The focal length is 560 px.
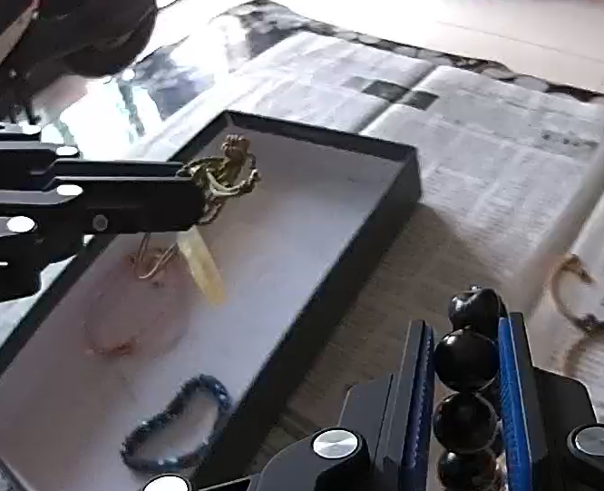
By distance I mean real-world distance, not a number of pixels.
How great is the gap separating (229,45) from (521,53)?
0.95m

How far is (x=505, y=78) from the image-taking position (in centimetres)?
43.9

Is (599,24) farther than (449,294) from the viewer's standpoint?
Yes

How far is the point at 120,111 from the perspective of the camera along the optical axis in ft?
1.86

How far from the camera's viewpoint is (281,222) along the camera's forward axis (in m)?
0.38

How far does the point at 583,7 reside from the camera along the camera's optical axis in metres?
1.37

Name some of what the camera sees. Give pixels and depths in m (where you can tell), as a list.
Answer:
- black bead bracelet (466, 417)
- tray (308, 252): 0.351 m
- pink bracelet (134, 325)
- cord bracelet (574, 299)

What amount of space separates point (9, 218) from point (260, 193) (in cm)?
27.1

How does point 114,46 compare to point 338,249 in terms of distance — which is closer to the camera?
point 338,249

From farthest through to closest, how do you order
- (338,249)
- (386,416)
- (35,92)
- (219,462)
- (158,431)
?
(35,92)
(338,249)
(158,431)
(219,462)
(386,416)

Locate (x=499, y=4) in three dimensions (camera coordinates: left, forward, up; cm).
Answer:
(-56.2, 148.7, 72.7)

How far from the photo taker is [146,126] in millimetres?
527

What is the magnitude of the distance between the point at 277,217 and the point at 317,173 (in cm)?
4.6

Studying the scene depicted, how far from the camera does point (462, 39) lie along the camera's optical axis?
138.2cm

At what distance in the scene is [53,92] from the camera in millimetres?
1621

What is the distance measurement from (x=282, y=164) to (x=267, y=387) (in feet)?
0.64

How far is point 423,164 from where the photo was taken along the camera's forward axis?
15.14 inches

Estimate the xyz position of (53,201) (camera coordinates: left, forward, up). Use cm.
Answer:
(7.4, 15.2, 1.1)
